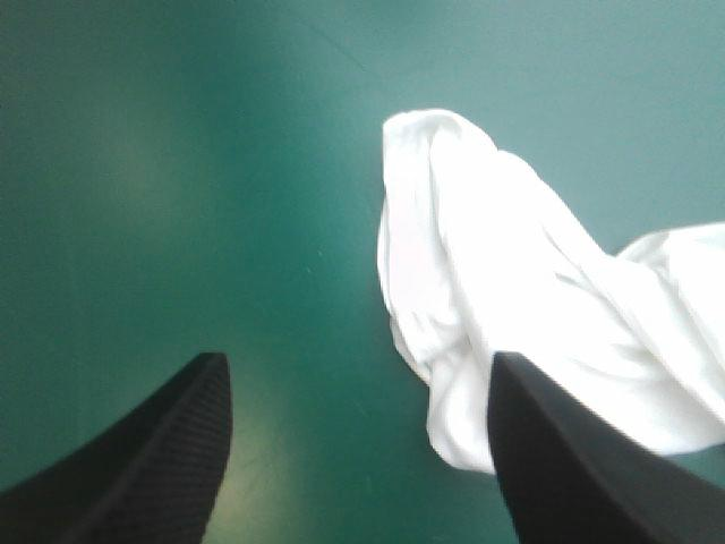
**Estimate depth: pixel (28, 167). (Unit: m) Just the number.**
0.411

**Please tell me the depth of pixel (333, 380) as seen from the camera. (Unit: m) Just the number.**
0.348

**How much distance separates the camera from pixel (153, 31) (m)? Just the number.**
0.422

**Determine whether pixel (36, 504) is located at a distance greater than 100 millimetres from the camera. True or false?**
False.

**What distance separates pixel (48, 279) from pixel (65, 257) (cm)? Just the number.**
1.8

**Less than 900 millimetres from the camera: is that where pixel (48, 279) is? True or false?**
True.

